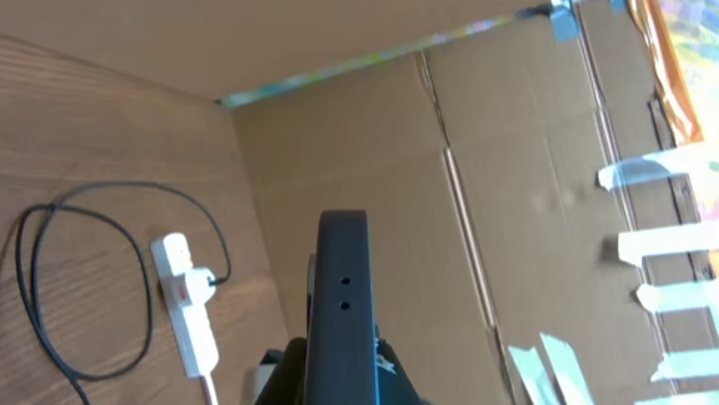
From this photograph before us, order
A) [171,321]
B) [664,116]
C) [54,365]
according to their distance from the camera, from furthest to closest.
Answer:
[664,116], [171,321], [54,365]

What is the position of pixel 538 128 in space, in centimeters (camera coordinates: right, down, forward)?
(35.7, -14.8, 96.5)

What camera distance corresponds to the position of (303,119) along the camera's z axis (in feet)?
3.462

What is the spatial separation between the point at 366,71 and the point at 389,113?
0.101m

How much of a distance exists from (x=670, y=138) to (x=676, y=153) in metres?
0.030

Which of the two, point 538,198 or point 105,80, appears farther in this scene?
point 538,198

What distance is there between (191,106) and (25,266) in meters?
0.495

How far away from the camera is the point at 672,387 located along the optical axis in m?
0.959

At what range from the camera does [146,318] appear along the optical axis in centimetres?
63.4

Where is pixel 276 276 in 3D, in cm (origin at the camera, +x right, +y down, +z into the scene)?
(-18.8, 16.7, 109.0)

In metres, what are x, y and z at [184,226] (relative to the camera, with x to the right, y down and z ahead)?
(-0.286, 0.039, 0.781)

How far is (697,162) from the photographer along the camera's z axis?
0.918 m

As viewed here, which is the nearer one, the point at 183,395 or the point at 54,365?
the point at 54,365

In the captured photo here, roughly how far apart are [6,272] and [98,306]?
0.122 meters

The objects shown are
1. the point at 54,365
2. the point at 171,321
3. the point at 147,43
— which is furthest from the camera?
the point at 171,321

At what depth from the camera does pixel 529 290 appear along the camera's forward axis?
0.993 m

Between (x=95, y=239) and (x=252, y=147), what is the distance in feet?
1.750

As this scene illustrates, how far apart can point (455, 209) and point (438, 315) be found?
0.742 ft

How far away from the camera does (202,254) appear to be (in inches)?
32.08

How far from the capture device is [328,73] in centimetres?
101.8

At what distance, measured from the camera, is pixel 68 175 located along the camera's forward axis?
0.563 m

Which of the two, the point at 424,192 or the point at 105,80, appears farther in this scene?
the point at 424,192

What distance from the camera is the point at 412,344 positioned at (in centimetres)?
104.0
